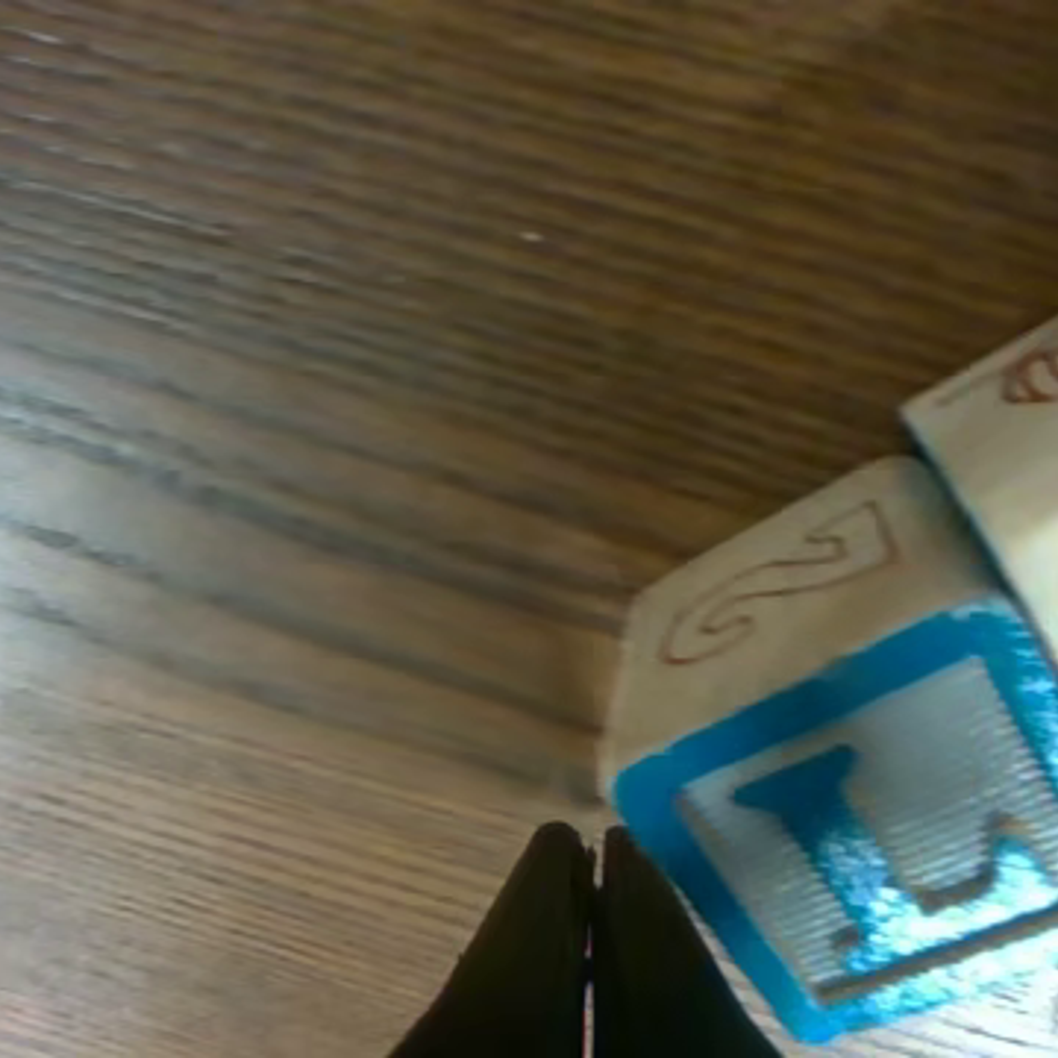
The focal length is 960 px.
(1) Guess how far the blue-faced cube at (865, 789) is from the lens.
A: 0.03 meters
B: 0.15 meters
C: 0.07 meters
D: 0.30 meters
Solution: C
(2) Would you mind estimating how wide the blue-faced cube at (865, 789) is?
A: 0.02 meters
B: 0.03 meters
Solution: B
